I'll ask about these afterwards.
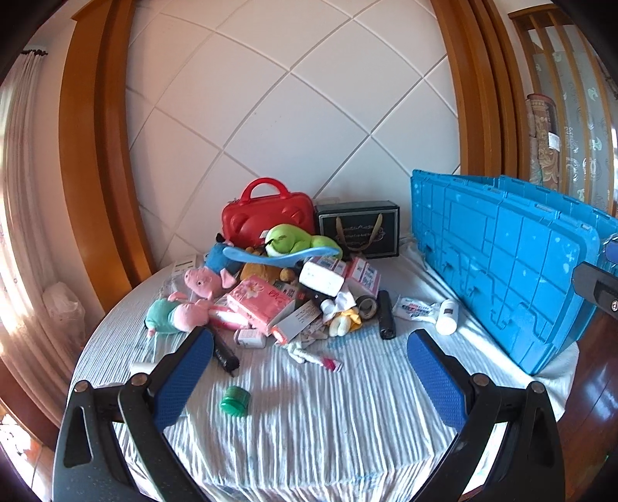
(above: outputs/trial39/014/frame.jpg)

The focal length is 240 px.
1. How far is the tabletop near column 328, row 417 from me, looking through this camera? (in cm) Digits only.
31.0
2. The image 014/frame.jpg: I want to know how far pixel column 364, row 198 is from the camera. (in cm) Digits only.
95.4
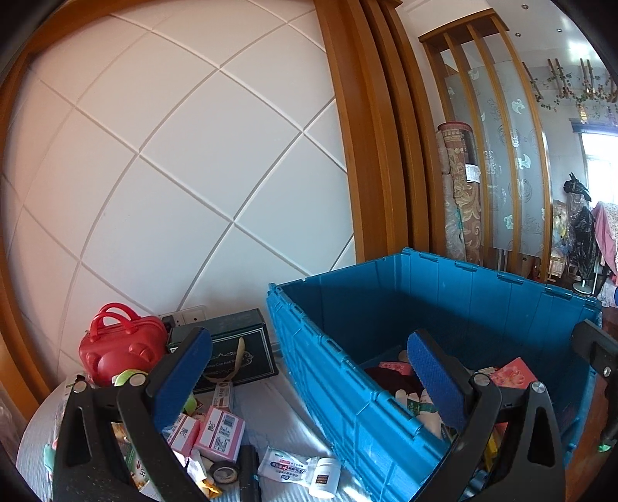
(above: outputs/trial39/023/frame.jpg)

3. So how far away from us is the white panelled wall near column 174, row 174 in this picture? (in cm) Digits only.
64.2
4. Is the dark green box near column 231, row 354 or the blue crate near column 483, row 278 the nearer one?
blue crate
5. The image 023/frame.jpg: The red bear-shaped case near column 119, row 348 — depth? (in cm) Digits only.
43.1
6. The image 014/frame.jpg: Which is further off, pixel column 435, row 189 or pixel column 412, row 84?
pixel column 412, row 84
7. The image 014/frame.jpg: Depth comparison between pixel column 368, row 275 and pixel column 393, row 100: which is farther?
pixel column 393, row 100
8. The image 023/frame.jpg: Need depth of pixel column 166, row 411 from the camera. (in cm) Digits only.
6.4
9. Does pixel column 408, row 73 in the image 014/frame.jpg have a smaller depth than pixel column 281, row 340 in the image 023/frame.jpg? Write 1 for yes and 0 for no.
0
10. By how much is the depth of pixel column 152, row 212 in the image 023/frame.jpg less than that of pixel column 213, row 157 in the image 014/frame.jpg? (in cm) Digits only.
20.1
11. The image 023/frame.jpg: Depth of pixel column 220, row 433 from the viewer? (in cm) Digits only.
36.1
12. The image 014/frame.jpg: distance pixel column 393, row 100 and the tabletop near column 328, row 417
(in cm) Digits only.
107.7
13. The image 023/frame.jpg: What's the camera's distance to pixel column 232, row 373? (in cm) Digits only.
57.0
